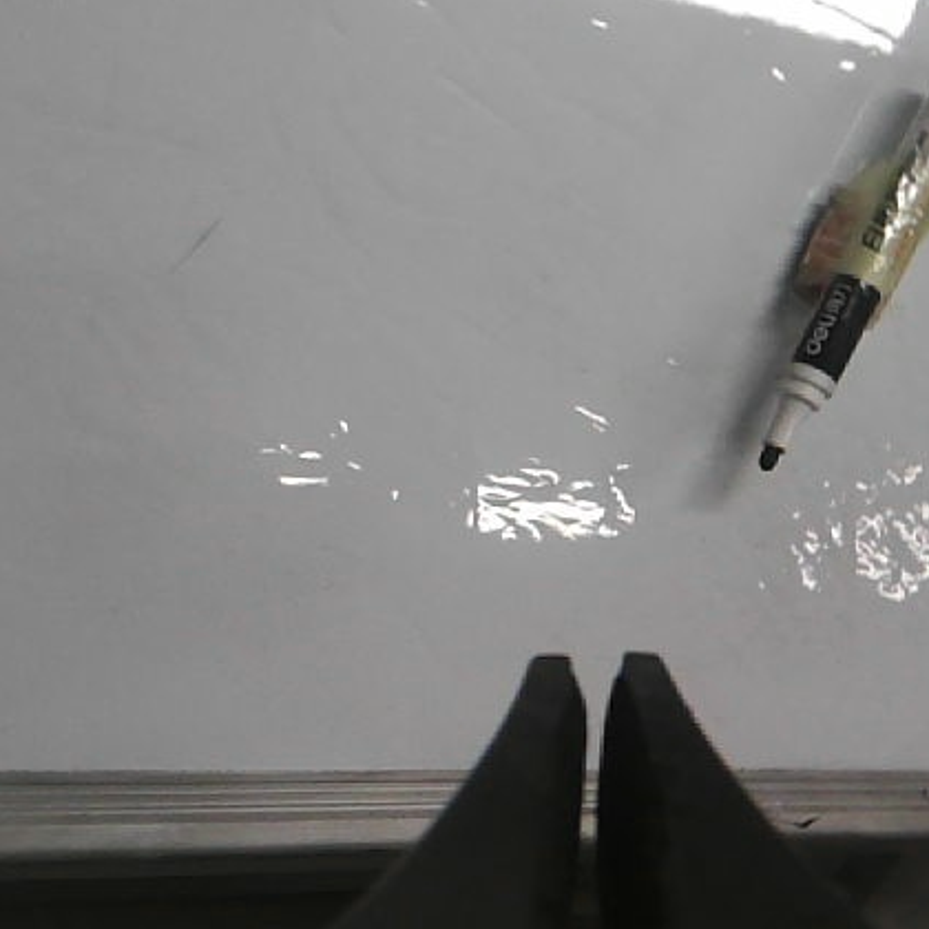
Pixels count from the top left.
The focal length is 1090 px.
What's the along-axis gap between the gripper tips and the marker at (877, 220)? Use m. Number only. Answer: 0.194
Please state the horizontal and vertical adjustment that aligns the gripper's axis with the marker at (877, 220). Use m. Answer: 0.077 to the right, then 0.021 up
